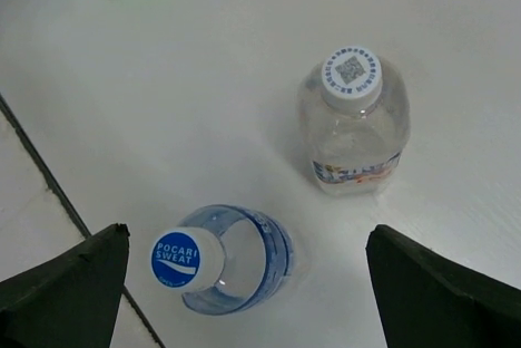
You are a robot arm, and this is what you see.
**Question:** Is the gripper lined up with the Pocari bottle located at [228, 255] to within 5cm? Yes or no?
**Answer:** no

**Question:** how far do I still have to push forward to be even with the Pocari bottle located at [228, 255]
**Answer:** 3.4cm

